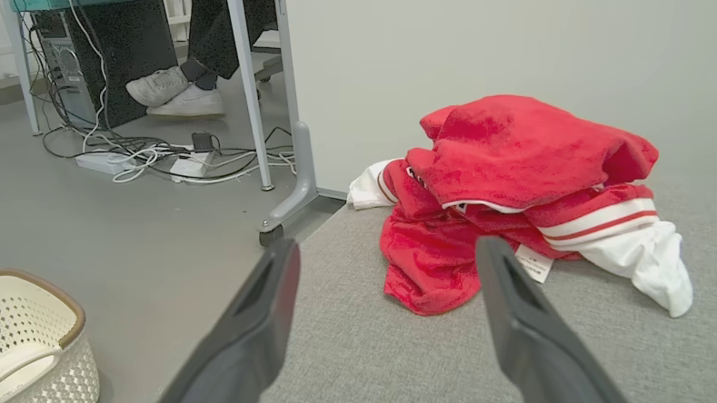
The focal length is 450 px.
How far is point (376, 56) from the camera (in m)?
0.888
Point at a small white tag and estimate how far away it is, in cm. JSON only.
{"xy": [541, 260], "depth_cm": 30.5}
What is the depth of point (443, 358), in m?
0.251
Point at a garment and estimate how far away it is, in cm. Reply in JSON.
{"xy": [525, 175], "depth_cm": 26.4}
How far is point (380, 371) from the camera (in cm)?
24.7
